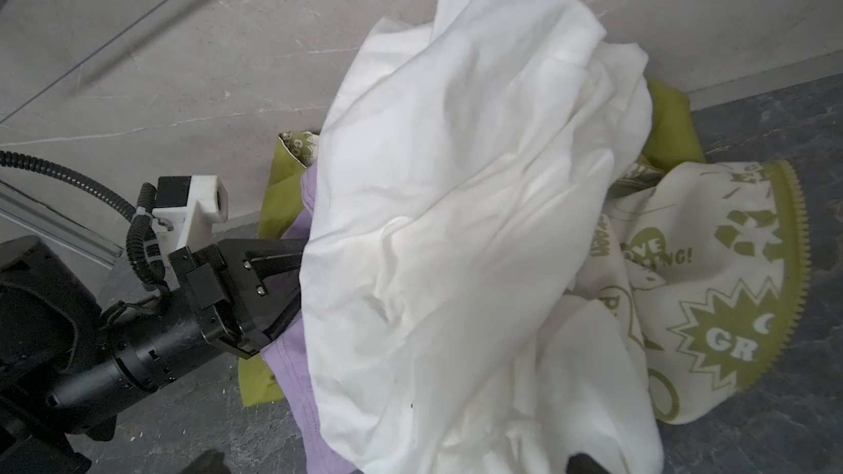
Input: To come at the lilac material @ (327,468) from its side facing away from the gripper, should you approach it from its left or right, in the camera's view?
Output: Left.
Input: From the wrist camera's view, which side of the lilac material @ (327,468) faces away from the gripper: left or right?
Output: Left.
